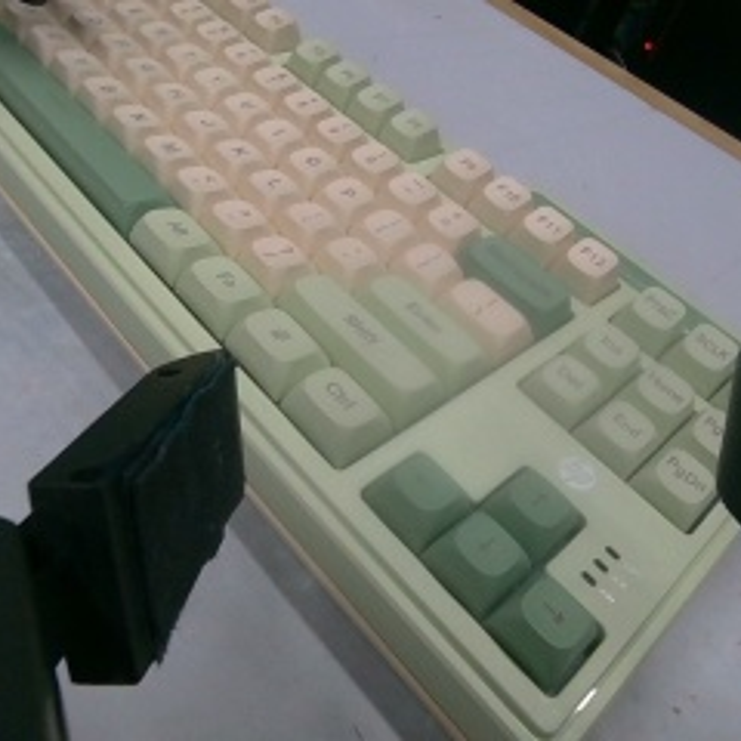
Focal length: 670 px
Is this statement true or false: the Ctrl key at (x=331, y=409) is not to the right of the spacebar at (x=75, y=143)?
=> false
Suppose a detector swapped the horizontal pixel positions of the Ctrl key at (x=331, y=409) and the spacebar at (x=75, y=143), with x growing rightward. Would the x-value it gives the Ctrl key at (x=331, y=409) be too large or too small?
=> too small
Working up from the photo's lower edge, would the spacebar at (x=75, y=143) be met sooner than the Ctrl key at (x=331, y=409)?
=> no
